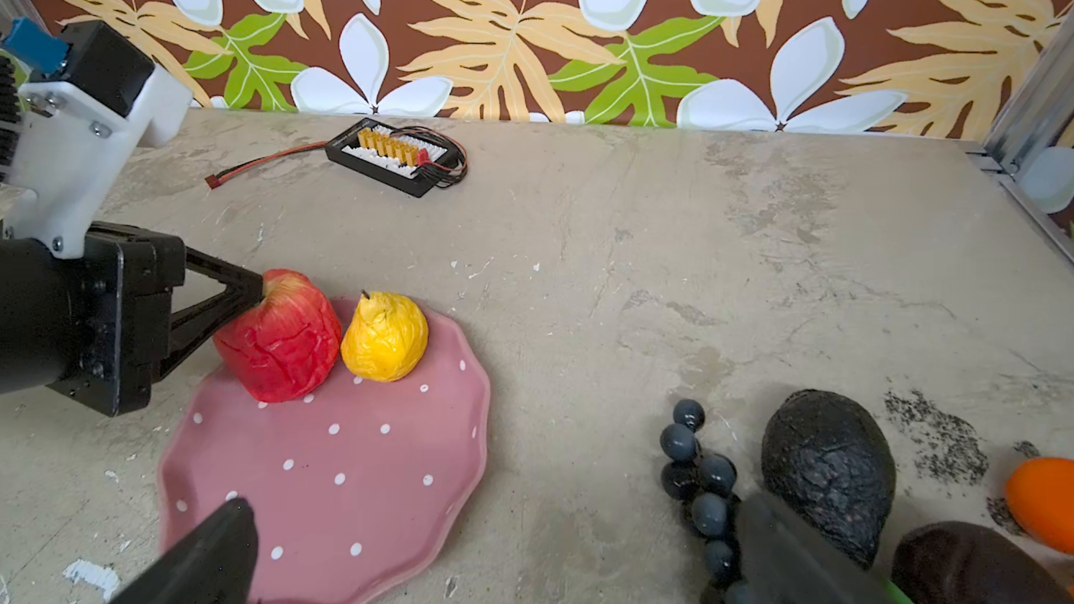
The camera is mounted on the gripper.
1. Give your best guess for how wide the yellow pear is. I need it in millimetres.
50 mm
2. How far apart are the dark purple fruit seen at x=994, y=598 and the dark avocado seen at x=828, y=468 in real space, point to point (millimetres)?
64 mm
